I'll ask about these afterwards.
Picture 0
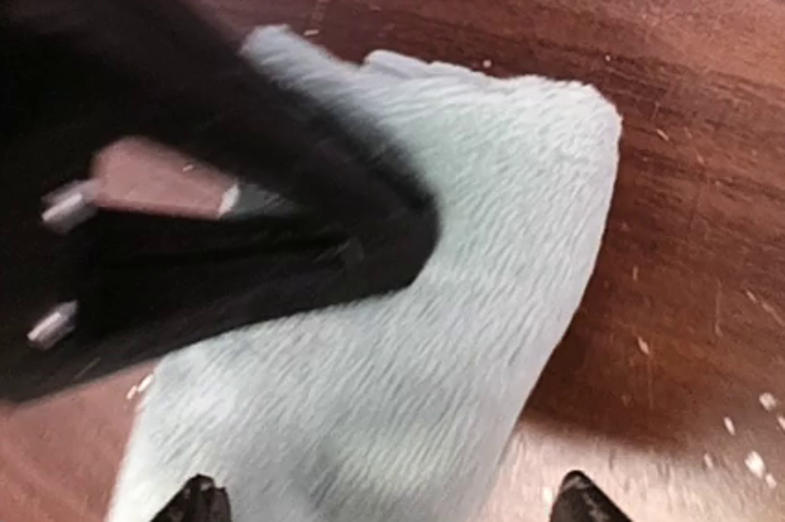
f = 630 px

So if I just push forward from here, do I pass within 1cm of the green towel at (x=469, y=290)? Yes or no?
no

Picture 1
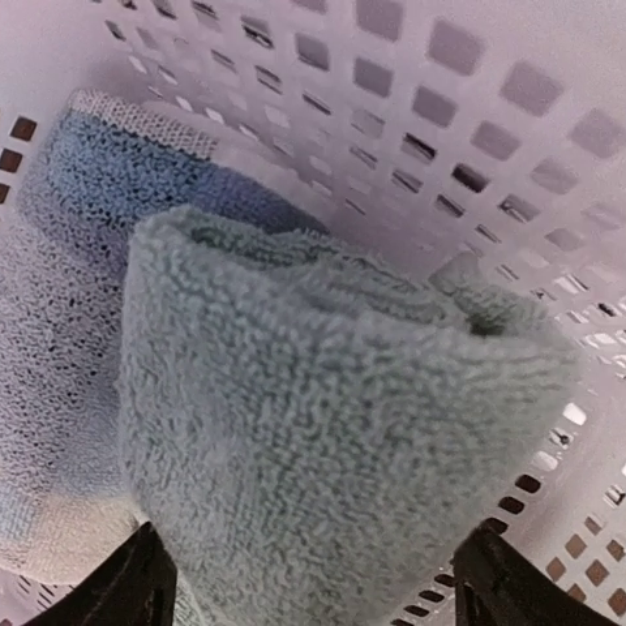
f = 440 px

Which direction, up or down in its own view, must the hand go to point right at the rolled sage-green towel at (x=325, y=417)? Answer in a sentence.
Judging by the wrist camera, the tool tip reaches alignment with the rolled sage-green towel at (x=325, y=417) by moving up.

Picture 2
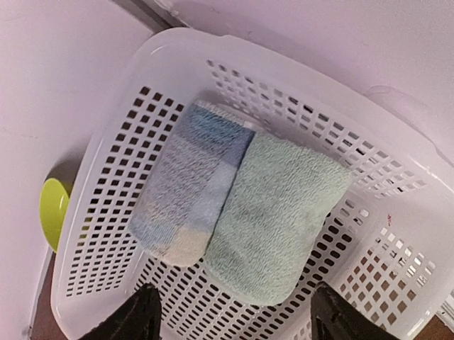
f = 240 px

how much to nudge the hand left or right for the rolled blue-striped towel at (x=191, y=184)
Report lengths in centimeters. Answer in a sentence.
The sideways correction needed to align the end effector with the rolled blue-striped towel at (x=191, y=184) is 3.2cm to the left.

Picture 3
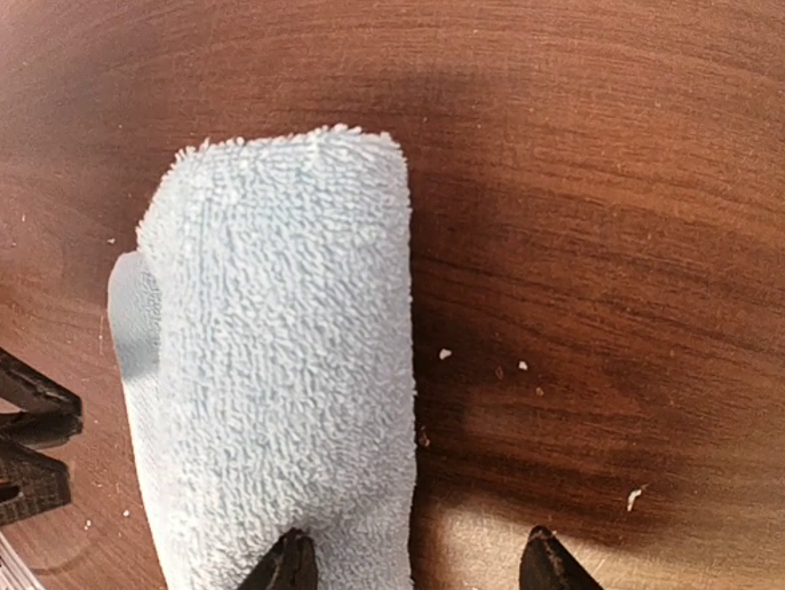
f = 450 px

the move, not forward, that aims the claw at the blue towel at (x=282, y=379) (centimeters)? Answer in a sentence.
To point right at the blue towel at (x=282, y=379), I need to shift 2.4cm to the left and 4.5cm up.

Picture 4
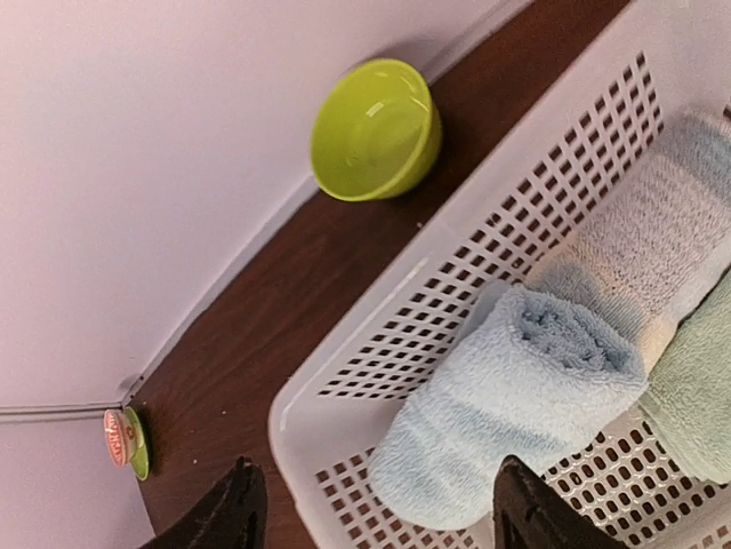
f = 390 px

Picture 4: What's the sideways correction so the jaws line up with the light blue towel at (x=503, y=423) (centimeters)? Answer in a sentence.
Lining my fingers up with the light blue towel at (x=503, y=423) takes a sideways move of 5.9cm to the right.

